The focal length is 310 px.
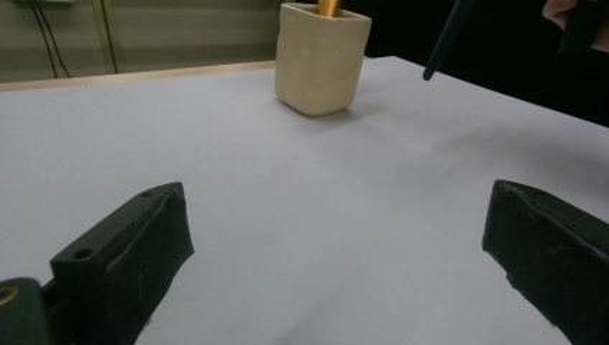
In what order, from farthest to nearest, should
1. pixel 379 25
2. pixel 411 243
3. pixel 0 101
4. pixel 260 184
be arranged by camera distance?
1. pixel 379 25
2. pixel 0 101
3. pixel 260 184
4. pixel 411 243

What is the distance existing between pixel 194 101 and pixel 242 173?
0.498 ft

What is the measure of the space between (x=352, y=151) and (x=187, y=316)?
213 millimetres

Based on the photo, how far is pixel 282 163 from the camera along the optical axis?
10.92 inches

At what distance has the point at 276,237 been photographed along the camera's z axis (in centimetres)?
20.3

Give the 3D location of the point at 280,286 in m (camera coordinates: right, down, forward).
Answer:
(-0.014, 0.063, 0.174)

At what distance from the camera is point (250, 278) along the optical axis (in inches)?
6.92

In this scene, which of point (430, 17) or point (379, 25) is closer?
point (430, 17)

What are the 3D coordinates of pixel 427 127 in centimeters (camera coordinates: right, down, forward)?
(15.4, -5.8, 39.1)

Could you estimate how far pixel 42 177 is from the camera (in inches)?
8.63

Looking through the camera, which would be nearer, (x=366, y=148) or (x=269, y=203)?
(x=269, y=203)

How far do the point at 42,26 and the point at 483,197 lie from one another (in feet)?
4.733

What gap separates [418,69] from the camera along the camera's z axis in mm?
631

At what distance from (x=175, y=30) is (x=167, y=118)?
1.322m

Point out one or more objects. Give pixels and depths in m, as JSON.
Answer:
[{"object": "cup", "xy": [321, 59], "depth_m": 0.322}]

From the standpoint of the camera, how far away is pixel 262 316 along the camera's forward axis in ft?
0.518

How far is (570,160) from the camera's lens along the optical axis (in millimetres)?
369

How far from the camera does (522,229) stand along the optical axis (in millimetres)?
76
